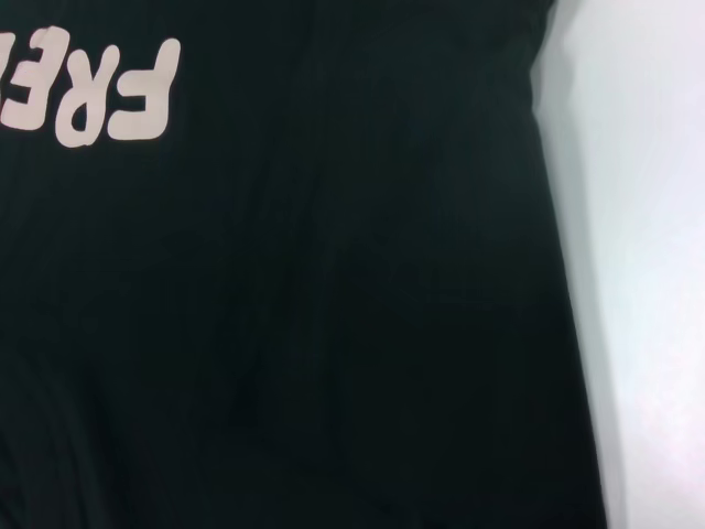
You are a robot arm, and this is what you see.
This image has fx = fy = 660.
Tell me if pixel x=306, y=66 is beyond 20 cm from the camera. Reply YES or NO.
YES.
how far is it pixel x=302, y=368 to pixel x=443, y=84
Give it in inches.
4.5 in.
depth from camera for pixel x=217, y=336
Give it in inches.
10.3 in.
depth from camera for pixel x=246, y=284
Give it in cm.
25.9 cm.
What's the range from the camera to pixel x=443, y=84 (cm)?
23.5 cm.
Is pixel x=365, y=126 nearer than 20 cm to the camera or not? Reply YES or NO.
NO.
